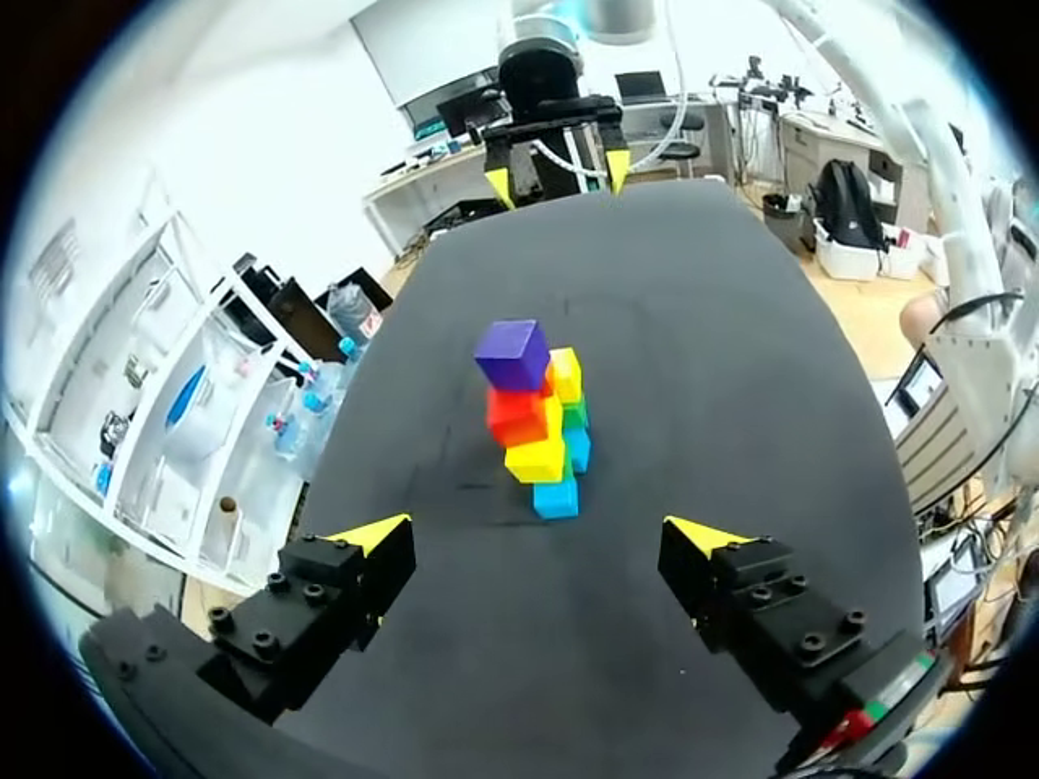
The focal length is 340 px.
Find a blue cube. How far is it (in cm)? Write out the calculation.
Location: (578, 442)
Opposite edges: (575, 429), (584, 472)
Size in pixels = √((584 − 575)² + (472 − 429)²) = 44 px
Physical size ≈ 3.8 cm
Depth = focal length × physical size / size in pixels = 340 × 3.8 / 44 = 29.4 cm
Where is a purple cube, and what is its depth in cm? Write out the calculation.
Location: (513, 348)
Opposite edges: (512, 320), (512, 390)
Size in pixels = 390 − 320 = 70 px
Physical size ≈ 4.1 cm
Depth = focal length × physical size / size in pixels = 340 × 4.1 / 70 = 19.9 cm
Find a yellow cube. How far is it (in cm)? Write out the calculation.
Location: (564, 369)
Opposite edges: (563, 348), (567, 403)
Size in pixels = √((567 − 563)² + (403 − 348)²) = 55 px
Physical size ≈ 4.1 cm
Depth = focal length × physical size / size in pixels = 340 × 4.1 / 55 = 25.3 cm
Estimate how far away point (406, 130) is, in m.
2.52
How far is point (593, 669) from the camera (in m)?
0.19
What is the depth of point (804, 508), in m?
0.20
